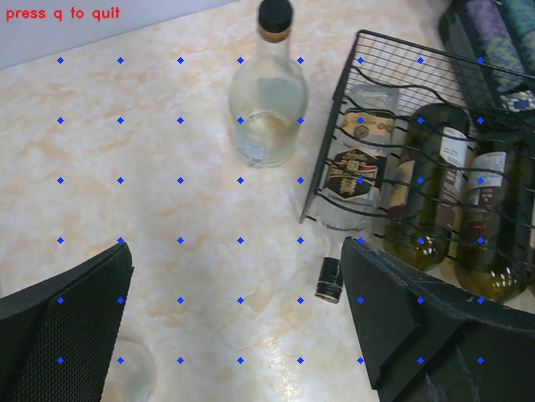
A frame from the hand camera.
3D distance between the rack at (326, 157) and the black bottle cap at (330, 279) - 13.9 centimetres.
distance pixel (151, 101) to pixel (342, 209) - 32.5 centimetres.
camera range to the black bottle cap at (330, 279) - 42.0 centimetres.
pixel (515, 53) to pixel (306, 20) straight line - 29.7 centimetres.
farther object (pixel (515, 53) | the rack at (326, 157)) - Pixel (515, 53).
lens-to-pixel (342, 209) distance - 44.0 centimetres.
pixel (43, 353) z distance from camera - 7.5 centimetres.
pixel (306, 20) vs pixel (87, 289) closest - Pixel (87, 289).
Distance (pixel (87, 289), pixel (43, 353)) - 2.5 centimetres.
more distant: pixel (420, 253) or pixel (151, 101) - Pixel (151, 101).
